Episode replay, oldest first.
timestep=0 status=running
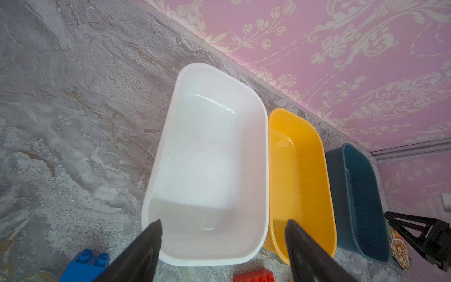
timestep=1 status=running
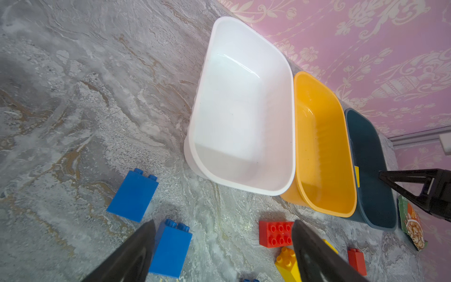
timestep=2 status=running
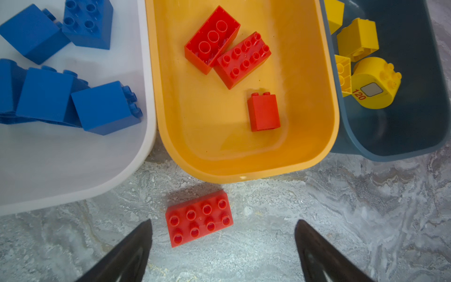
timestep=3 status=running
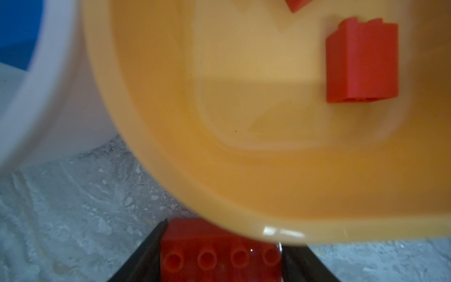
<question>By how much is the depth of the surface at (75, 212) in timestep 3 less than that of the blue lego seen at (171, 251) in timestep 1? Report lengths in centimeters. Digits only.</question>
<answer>6.6</answer>
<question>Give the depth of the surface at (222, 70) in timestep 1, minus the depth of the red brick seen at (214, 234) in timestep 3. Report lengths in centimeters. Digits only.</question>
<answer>21.8</answer>
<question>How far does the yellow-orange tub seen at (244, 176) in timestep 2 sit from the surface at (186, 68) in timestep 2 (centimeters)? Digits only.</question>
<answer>13.6</answer>
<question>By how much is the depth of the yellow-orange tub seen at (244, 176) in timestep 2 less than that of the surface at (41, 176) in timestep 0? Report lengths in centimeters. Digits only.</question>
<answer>4.4</answer>
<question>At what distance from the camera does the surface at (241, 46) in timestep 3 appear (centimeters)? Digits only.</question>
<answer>9.6</answer>
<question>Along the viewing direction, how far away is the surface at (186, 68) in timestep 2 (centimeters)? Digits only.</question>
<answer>18.8</answer>
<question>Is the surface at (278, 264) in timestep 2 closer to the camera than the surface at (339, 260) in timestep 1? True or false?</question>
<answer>false</answer>
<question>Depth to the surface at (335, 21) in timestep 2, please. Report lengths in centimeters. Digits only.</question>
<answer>20.3</answer>
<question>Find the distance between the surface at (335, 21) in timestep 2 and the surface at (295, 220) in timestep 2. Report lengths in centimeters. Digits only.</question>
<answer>24.4</answer>
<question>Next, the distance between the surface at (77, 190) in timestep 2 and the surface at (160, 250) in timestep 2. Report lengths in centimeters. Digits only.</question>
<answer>10.5</answer>
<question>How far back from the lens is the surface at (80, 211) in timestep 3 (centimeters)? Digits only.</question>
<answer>9.5</answer>
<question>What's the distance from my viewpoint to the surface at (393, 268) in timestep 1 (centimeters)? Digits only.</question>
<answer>40.9</answer>
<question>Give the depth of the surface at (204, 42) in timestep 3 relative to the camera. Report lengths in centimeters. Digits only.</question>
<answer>9.3</answer>
